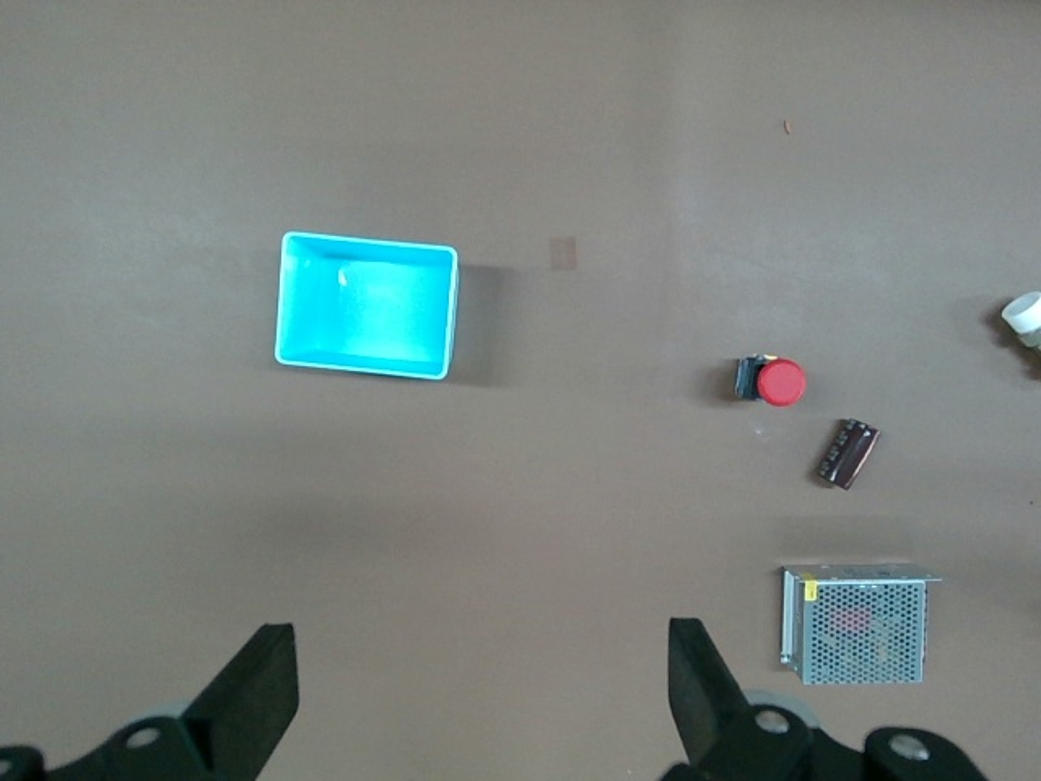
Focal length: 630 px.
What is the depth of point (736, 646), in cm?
60.4
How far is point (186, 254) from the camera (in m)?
0.580
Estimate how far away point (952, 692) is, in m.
0.604
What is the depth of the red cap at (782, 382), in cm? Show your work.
Physical size ≈ 3.9 cm
Edges: (757, 382), (805, 382)
Size in the image = 805 - 757 = 48 px
Distance from the camera = focal length × physical size / size in the image = 630 × 3.9 / 48 = 51.2 cm
